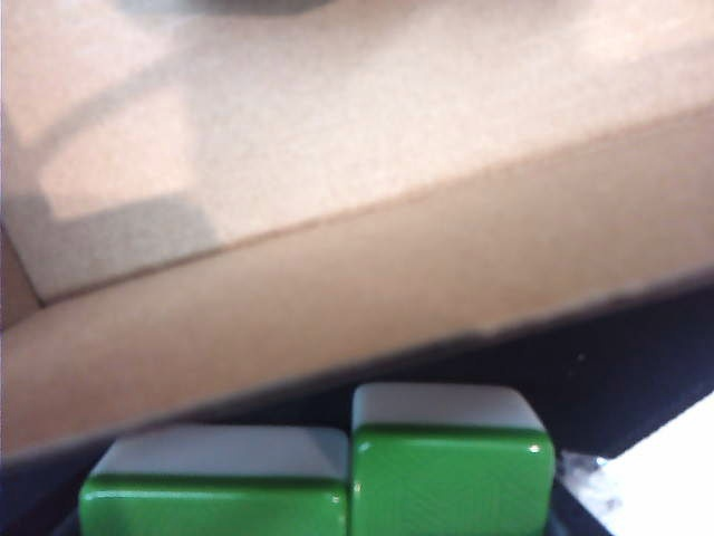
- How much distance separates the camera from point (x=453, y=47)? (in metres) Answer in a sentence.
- The camera sees point (x=453, y=47) at a depth of 0.086 metres.
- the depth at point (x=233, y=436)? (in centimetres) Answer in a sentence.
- From where the picture was taken, point (x=233, y=436) is about 8.8 centimetres away.
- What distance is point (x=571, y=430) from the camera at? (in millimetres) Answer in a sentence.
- The range from the camera to point (x=571, y=430) is 105 millimetres.
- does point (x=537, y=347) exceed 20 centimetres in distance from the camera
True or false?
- false
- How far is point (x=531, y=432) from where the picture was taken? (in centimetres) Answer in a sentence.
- Along the camera's viewing axis, point (x=531, y=432) is 8.1 centimetres out.
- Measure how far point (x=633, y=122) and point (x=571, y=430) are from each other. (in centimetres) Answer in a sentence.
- Going straight from point (x=633, y=122) to point (x=571, y=430) covers 6.1 centimetres.
